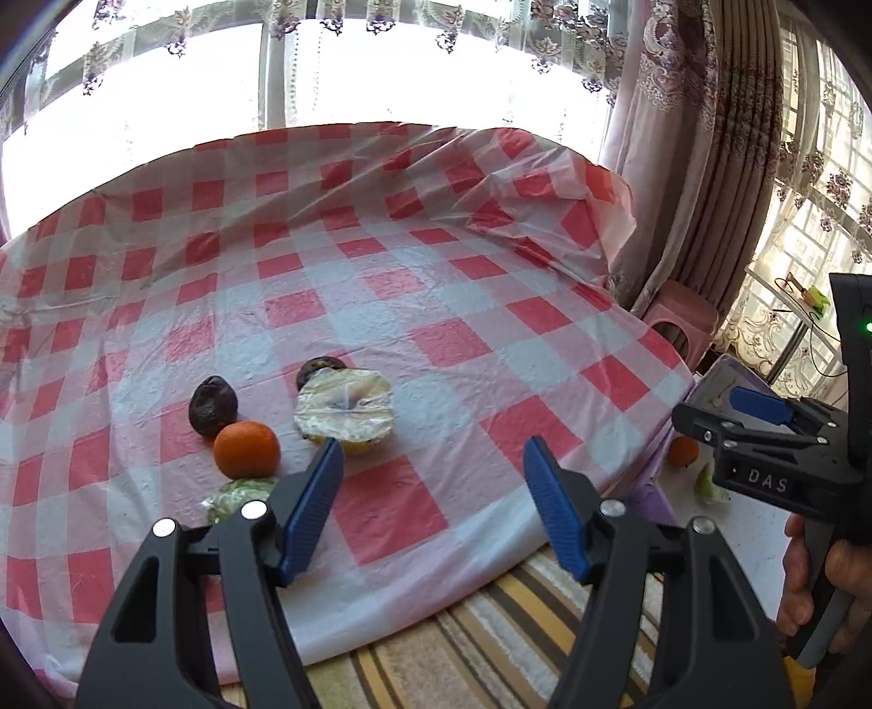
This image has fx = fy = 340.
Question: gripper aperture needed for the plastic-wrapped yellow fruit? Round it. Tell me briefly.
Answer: In reality, the plastic-wrapped yellow fruit is 6 centimeters wide.

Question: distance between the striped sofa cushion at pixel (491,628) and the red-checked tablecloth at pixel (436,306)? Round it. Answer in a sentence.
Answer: The real-world distance between the striped sofa cushion and the red-checked tablecloth is approximately 28 centimeters.

